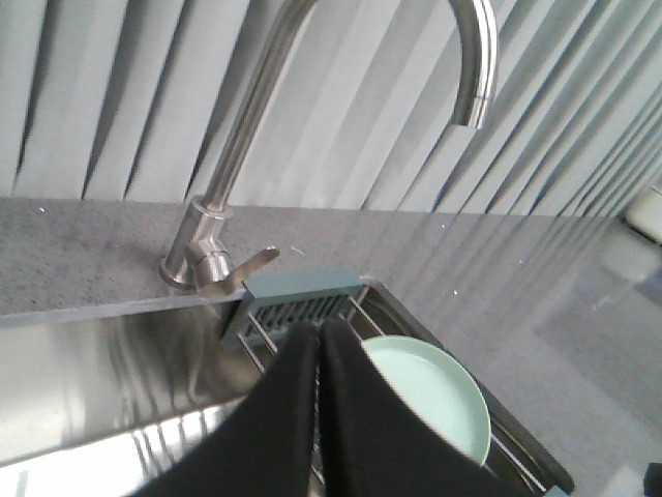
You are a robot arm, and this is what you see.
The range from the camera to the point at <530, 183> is 129.1 centimetres.
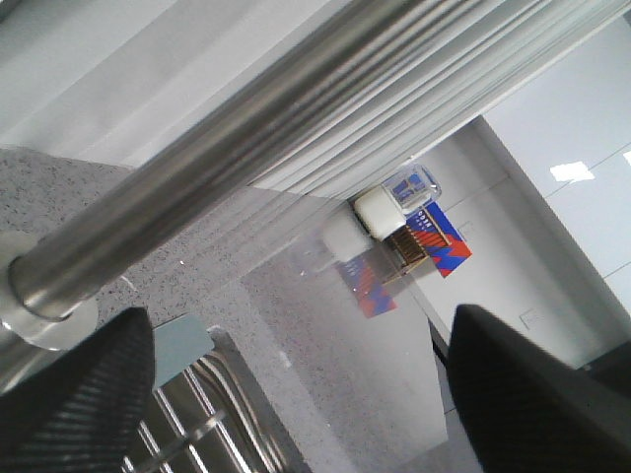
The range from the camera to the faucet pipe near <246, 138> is 13.0 centimetres.
